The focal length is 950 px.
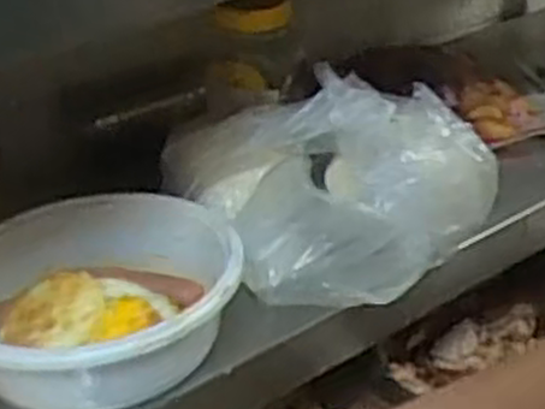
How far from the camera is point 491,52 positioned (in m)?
0.93

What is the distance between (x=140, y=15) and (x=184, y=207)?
0.23m

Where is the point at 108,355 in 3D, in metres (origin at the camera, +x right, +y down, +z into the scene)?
(-0.080, 0.074, 0.468)

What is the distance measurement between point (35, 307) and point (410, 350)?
1.213 ft

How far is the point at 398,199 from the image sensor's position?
1.805ft

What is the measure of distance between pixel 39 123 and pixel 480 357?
408 millimetres

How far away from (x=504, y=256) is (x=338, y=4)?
0.37 metres

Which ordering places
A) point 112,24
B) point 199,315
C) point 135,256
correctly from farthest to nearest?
point 112,24 > point 135,256 > point 199,315

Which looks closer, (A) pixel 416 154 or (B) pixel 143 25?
(A) pixel 416 154

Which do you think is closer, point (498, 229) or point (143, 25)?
point (498, 229)

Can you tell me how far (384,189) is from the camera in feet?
1.80

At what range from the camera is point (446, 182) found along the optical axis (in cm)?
58.2

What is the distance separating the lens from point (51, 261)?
59.6 cm

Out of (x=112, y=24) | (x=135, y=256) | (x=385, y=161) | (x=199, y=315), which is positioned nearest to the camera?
(x=199, y=315)

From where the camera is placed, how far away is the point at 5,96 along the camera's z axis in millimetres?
693

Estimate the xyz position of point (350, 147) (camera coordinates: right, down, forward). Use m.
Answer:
(0.046, -0.034, 0.560)

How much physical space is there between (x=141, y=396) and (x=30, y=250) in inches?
5.34

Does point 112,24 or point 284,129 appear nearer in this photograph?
point 284,129

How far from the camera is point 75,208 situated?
60.4 cm

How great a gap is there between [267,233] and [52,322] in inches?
5.25

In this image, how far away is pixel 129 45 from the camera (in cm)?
79.5

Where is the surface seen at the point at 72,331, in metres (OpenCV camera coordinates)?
(-0.108, 0.069, 0.516)

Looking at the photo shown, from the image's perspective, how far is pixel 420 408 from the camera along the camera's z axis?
0.31 m
